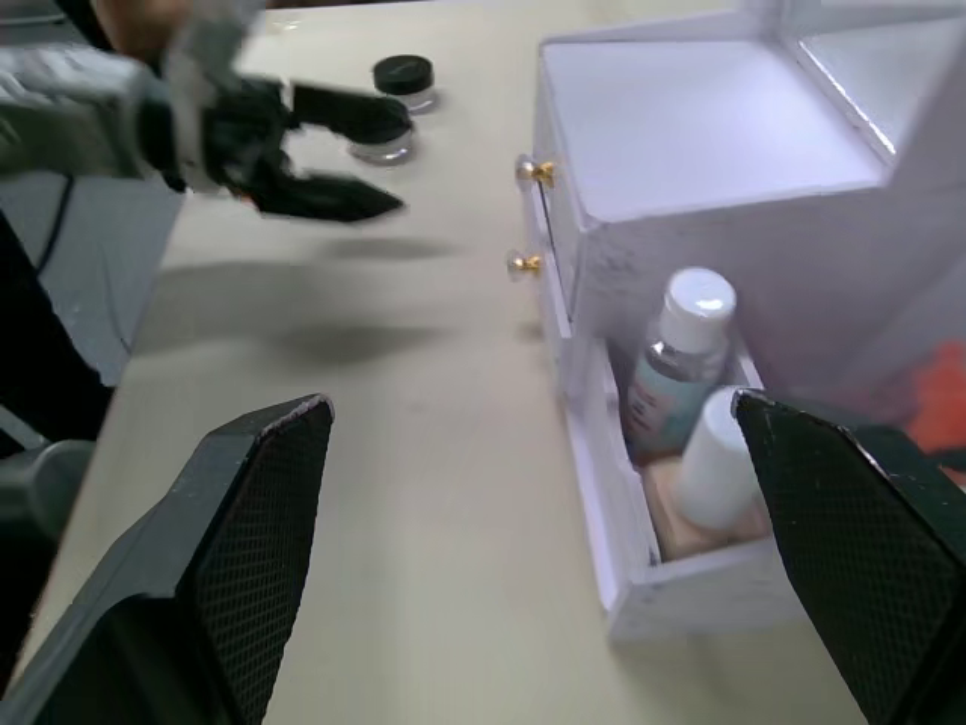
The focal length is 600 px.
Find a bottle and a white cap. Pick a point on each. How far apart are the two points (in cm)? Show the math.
Bottle: at (682, 358), depth ≈ 20.4 cm
White cap: at (699, 298), depth ≈ 19.3 cm
Gap across the image ≈ 2.0 cm
Depth gap = 20.4 − 19.3 = 1.1 cm
Straight-line distance = √(gap across the image² + depth gap²) = √(2.0² + 1.1²) = 2.3 cm
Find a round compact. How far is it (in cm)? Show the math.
Pixel: (403, 76)
Opposite edges: (375, 86), (434, 82)
Span in the image = √((434 − 375)² + (86 − 82)²) = 59 px
Physical span ≈ 4.8 cm
Depth = focal length × physical span ÷ span in the image = 600 × 4.8 ÷ 59 = 48.8 cm
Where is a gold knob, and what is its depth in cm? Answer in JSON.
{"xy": [521, 265], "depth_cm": 31.6}
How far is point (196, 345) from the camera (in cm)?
33.2
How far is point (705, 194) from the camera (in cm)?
20.6
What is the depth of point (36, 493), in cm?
36.2
